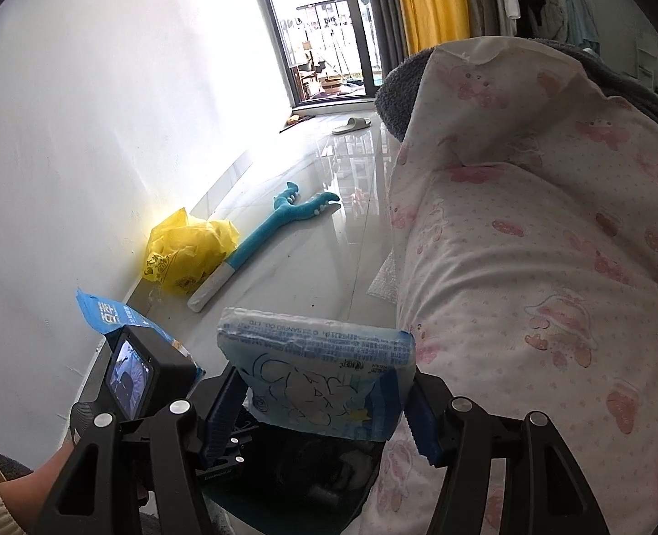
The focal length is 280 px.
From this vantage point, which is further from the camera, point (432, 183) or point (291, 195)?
point (291, 195)

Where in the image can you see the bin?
(294,513)

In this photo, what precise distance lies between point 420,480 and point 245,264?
85.6cm

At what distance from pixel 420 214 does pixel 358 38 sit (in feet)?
6.648

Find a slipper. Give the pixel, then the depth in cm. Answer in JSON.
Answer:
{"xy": [351, 126], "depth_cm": 155.3}

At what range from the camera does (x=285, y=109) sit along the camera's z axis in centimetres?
187.9

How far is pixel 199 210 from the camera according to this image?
1.100 meters

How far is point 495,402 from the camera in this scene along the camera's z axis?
113 mm

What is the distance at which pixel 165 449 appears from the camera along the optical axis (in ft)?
0.169

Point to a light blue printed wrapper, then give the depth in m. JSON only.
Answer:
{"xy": [321, 372], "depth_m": 0.087}

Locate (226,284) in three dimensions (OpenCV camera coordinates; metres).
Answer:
(-0.324, 0.053, 0.849)

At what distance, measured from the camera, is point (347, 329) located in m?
0.090

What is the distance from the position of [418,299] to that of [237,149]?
4.632 feet

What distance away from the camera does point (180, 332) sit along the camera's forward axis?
2.457ft

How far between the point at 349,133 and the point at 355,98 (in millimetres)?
655

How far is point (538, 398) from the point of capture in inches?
3.96

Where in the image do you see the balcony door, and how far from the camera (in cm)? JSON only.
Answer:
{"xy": [321, 39], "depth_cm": 219.9}

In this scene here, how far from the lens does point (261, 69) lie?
1481mm

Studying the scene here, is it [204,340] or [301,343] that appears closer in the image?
[301,343]

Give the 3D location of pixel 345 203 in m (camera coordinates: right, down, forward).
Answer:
(0.063, -0.240, 1.024)

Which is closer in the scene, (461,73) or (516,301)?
(516,301)
